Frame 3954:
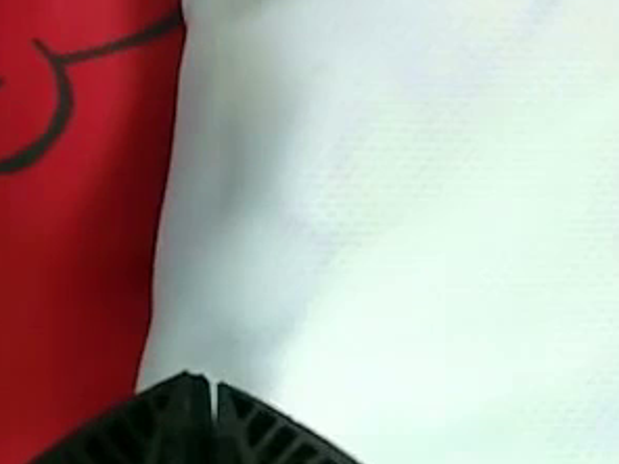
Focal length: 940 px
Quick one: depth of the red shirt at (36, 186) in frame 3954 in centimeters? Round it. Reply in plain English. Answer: The red shirt at (36, 186) in frame 3954 sits 16 cm from the camera.
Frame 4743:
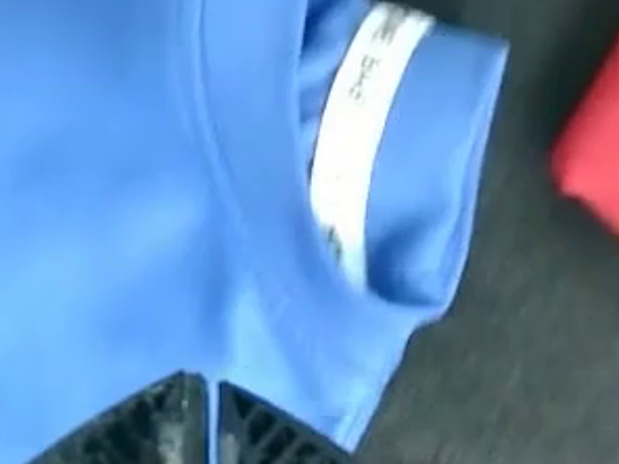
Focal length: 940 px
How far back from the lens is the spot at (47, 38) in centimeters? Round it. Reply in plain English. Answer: The spot at (47, 38) appears at a camera distance of 19 cm.
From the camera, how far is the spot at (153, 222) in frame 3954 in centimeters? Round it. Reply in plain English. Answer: The spot at (153, 222) in frame 3954 appears at a camera distance of 17 cm.
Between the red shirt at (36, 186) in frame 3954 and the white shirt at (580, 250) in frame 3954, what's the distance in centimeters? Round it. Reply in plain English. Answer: The segment joining the red shirt at (36, 186) in frame 3954 and the white shirt at (580, 250) in frame 3954 has a length of 9 cm.
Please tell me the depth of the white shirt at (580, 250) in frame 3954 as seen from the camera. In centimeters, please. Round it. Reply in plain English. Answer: The white shirt at (580, 250) in frame 3954 sits 16 cm from the camera.
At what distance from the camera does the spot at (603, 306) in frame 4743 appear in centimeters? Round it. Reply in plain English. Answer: From the lens, the spot at (603, 306) in frame 4743 is about 21 cm away.
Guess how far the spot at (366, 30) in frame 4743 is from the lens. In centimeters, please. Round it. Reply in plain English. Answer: The image puts the spot at (366, 30) in frame 4743 at a depth of 18 cm.
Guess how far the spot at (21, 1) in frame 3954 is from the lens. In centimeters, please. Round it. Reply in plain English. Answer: The spot at (21, 1) in frame 3954 is at a depth of 17 cm.
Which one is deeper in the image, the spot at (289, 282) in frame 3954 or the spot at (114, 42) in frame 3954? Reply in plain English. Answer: Given the spot at (114, 42) in frame 3954 and the spot at (289, 282) in frame 3954, the farther one from the lens is the spot at (114, 42) in frame 3954.
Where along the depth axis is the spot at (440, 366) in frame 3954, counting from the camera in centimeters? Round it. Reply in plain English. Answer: The spot at (440, 366) in frame 3954 appears at a camera distance of 15 cm.
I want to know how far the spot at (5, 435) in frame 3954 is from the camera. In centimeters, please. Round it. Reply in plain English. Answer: The distance from the camera to the spot at (5, 435) in frame 3954 comes out to 16 cm.
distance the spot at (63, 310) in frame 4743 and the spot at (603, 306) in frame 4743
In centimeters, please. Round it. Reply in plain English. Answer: The distance separating the spot at (63, 310) in frame 4743 and the spot at (603, 306) in frame 4743 is roughly 12 cm.
